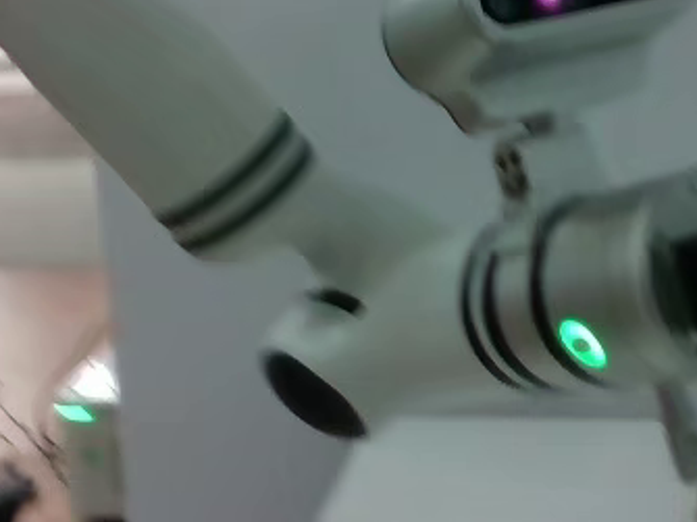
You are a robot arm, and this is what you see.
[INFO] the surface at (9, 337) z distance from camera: 2.71 m
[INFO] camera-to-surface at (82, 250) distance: 3.17 m
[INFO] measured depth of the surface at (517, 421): 0.70 m
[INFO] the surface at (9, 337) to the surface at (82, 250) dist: 0.50 m
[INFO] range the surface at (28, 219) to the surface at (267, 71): 2.87 m
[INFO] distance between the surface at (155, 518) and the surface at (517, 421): 0.24 m
